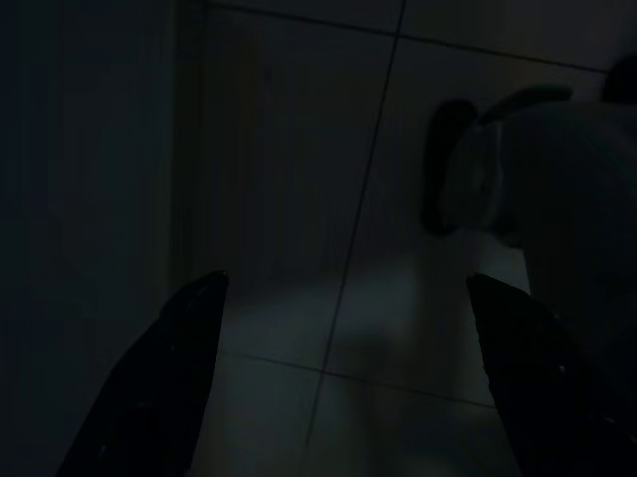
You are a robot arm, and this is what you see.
The photo places point [506, 161] at a depth of 22cm.
From the viewpoint of this photo, point [331, 453] is 79cm away.
Point [429, 114] has a depth from the camera of 52cm.
Point [375, 184] appears at a camera distance of 57cm.
In this image, the depth of point [414, 21] is roughly 50cm.
Point [304, 332] sits 67cm from the camera.
